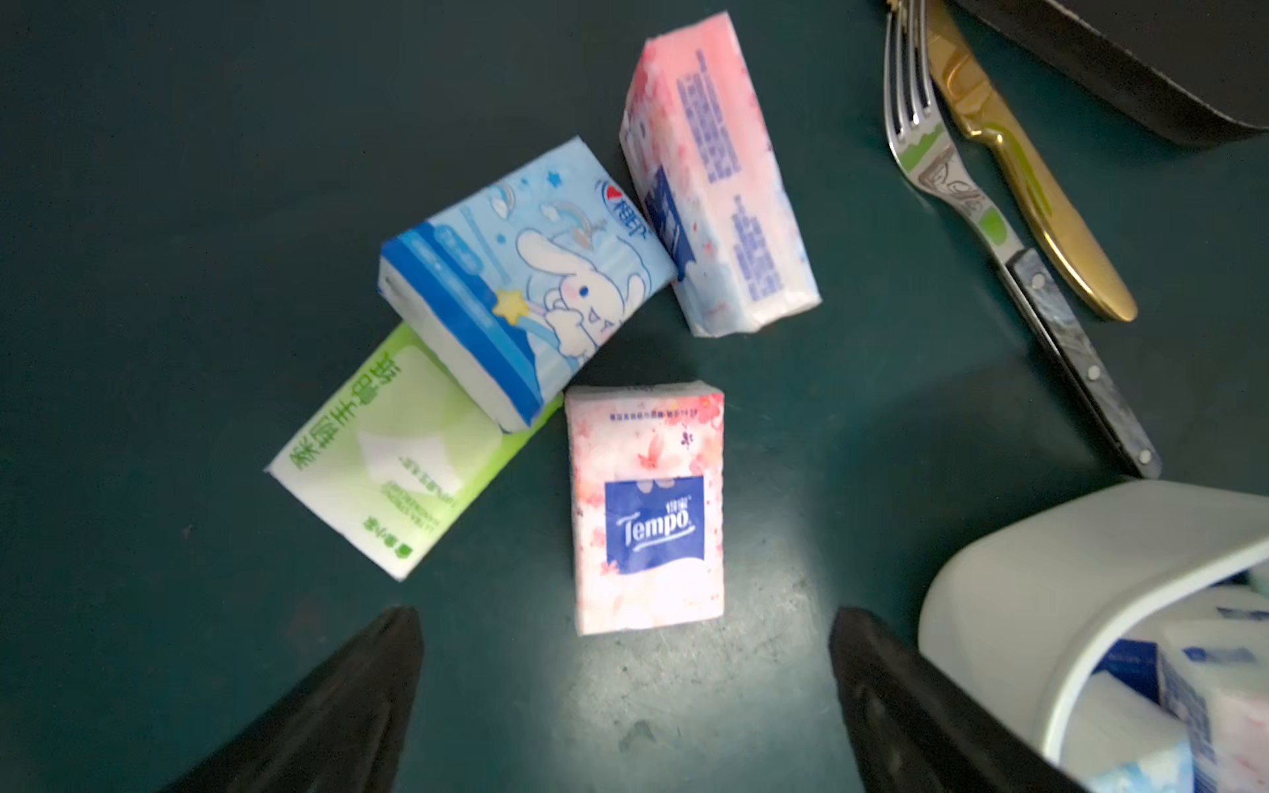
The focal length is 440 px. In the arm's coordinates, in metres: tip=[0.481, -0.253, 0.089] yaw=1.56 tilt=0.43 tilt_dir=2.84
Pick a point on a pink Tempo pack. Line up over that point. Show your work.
Pink Tempo pack: pixel (644, 508)
Going straight down, the gripper lands at: (614, 565)
Gap right in the picture ~ 0.009 m
Gap up in the picture ~ 0.015 m
Picture right, in the arm's axes = (cos(yaw), sin(yaw)) = (cos(1.56), sin(1.56)) = (0.011, 1.000)
Picture up, in the arm's axes = (-sin(yaw), cos(yaw)) = (-1.000, 0.011)
Move = gap right * picture right + gap up * picture up = 0.009 * (0.011, 1.000) + 0.015 * (-1.000, 0.011) = (-0.015, 0.009) m
Target = tip + move = (0.481, -0.253) + (-0.015, 0.009) = (0.466, -0.244) m
Length of the move = sqrt((-0.015)**2 + 0.009**2) = 0.017 m
Lined up to begin with (within 0.02 m)? 0.017 < 0.02, so yes
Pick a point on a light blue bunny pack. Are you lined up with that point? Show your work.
Light blue bunny pack: pixel (529, 287)
Going straight down, the gripper lands at: (614, 565)
Gap right in the picture ~ -0.023 m
Gap up in the picture ~ 0.073 m
Picture right, in the arm's axes = (cos(yaw), sin(yaw)) = (cos(1.56), sin(1.56)) = (0.011, 1.000)
Picture up, in the arm's axes = (-sin(yaw), cos(yaw)) = (-1.000, 0.011)
Move = gap right * picture right + gap up * picture up = -0.023 * (0.011, 1.000) + 0.073 * (-1.000, 0.011) = (-0.073, -0.022) m
Target = tip + move = (0.481, -0.253) + (-0.073, -0.022) = (0.408, -0.275) m
Length of the move = sqrt((-0.073)**2 + (-0.022)**2) = 0.076 m
Lined up (within 0.02 m)? 0.076 >= 0.02, so no
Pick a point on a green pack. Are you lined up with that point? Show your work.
Green pack: pixel (390, 452)
Going straight down, the gripper lands at: (614, 565)
Gap right in the picture ~ -0.065 m
Gap up in the picture ~ 0.029 m
Picture right, in the arm's axes = (cos(yaw), sin(yaw)) = (cos(1.56), sin(1.56)) = (0.011, 1.000)
Picture up, in the arm's axes = (-sin(yaw), cos(yaw)) = (-1.000, 0.011)
Move = gap right * picture right + gap up * picture up = -0.065 * (0.011, 1.000) + 0.029 * (-1.000, 0.011) = (-0.030, -0.065) m
Target = tip + move = (0.481, -0.253) + (-0.030, -0.065) = (0.451, -0.318) m
Length of the move = sqrt((-0.030)**2 + (-0.065)**2) = 0.072 m
Lined up (within 0.02 m)? 0.072 >= 0.02, so no
